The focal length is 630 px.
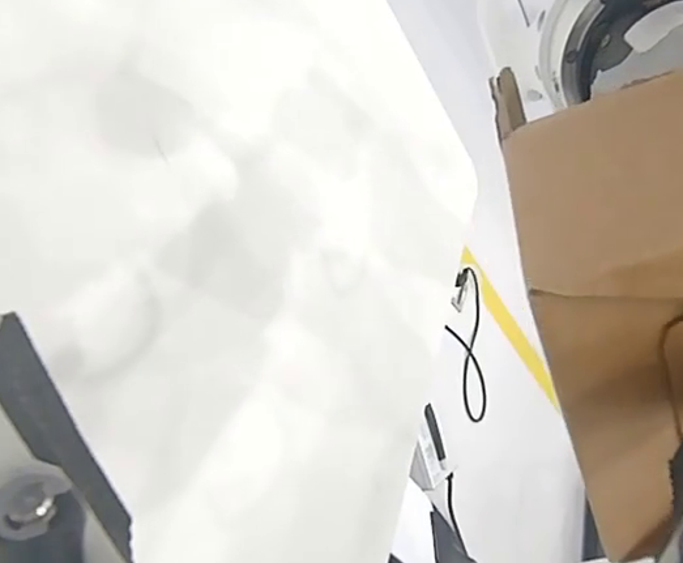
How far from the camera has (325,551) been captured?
15.61 inches

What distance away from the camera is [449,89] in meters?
2.177

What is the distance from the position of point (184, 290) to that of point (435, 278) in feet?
0.963

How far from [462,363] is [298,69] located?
4.705ft

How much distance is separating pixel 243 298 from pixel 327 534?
0.164 meters

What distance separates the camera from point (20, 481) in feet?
0.275

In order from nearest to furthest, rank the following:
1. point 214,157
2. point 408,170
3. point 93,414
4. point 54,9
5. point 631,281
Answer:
point 631,281, point 93,414, point 54,9, point 214,157, point 408,170

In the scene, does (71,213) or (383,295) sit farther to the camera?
(383,295)

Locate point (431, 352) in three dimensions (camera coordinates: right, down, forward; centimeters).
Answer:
(8.1, 6.4, 55.9)

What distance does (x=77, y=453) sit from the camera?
3.68 inches

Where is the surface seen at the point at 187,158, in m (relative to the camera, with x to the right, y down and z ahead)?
(-0.089, -0.071, 0.377)

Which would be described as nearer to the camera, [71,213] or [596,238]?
[596,238]

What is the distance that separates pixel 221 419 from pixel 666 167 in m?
0.292

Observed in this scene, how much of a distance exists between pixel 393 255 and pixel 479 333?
144.8cm

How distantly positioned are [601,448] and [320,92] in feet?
1.389

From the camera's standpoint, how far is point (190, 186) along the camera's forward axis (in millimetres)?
374

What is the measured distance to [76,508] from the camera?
80 mm

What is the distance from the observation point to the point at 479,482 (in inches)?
67.50

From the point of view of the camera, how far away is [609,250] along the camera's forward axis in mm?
101

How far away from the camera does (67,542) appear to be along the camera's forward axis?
0.247 ft

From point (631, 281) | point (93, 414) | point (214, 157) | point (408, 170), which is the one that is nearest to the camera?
point (631, 281)

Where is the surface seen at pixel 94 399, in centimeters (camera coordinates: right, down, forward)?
(-11.6, 5.5, 29.8)
